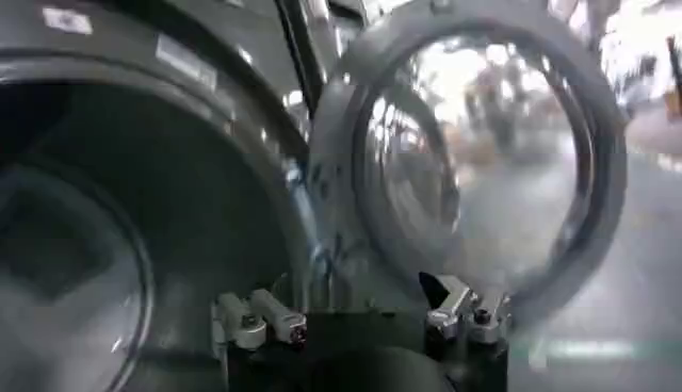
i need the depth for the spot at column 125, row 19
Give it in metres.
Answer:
Looks like 0.351m.
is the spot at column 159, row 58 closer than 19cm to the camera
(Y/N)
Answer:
N.
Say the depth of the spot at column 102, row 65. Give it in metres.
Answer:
It's roughly 0.333m from the lens.
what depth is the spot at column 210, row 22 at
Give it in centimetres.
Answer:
The depth is 40.9cm.
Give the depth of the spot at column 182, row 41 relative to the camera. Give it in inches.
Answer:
That's 15.8in.
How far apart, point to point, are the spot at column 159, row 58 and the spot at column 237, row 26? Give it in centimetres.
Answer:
11.7cm or so.
